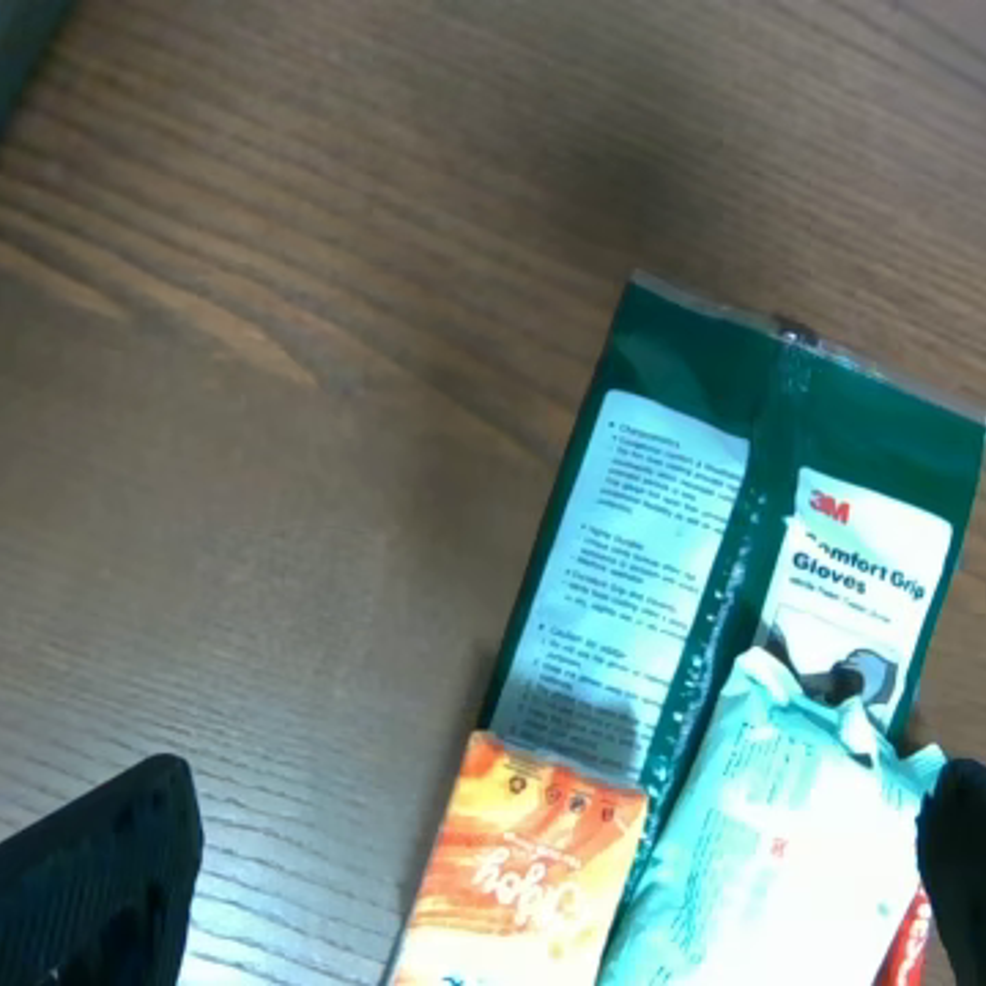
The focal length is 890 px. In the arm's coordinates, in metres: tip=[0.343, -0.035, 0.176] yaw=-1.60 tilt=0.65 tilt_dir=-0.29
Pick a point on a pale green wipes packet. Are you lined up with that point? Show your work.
Pale green wipes packet: pixel (781, 872)
Spot straight below the gripper: (433, 701)
Offset right in the picture ≈ 0.094 m
Offset up in the picture ≈ -0.044 m
Picture right, in the arm's axes = (cos(yaw), sin(yaw)) = (cos(-1.60), sin(-1.60)) = (-0.029, -1.000)
Picture up, in the arm's axes = (-sin(yaw), cos(yaw)) = (1.000, -0.029)
Move = offset right × picture right + offset up × picture up = 0.094 × (-0.029, -1.000) + (-0.044) × (1.000, -0.029) = (-0.047, -0.093) m
New position = tip + move = (0.343, -0.035) + (-0.047, -0.093) = (0.296, -0.128) m
Length of the move = √((-0.047)² + (-0.093)²) = 0.104 m
Lined up (within 0.02 m)? 0.104 ≥ 0.02, so no
